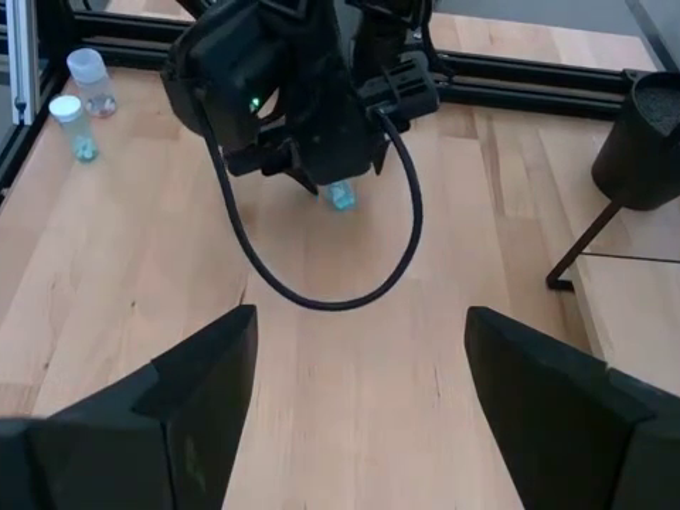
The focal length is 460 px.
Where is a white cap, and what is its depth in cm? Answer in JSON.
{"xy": [84, 61], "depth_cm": 46.1}
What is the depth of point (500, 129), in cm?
53.9
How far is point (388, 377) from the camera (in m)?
0.369
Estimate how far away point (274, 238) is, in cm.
43.1
